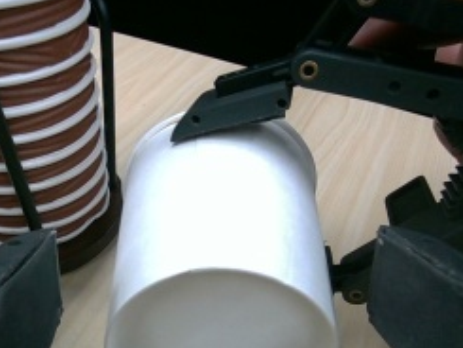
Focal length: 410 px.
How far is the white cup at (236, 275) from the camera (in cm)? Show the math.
Real size ≈ 4.5 cm
Edge pixels: (115, 271), (328, 279)
Size in pixels = √((328 - 115)² + (279 - 271)²) = 213 px
Depth = focal length × real size / size in pixels = 410 × 4.5 / 213 = 8.7 cm
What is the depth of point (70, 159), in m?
0.201
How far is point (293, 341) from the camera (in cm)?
8.3
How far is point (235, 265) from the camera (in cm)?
7.5
